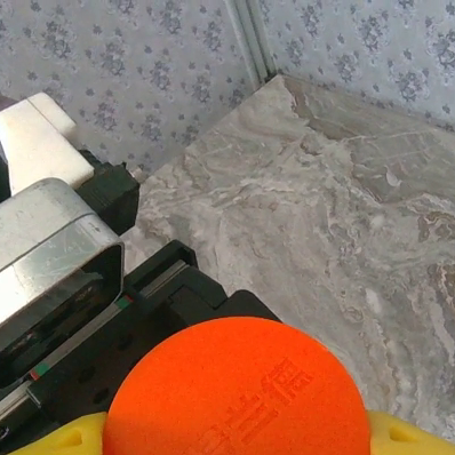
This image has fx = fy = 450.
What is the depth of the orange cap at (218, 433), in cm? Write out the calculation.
Real size ~ 4.6 cm
Edge pixels: (104, 433), (368, 433)
Size in pixels = 368 - 104 = 264 px
Depth = focal length * real size / size in pixels = 450 * 4.6 / 264 = 7.8 cm
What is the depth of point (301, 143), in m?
0.666
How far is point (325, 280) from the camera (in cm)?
51.3
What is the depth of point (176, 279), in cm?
16.1
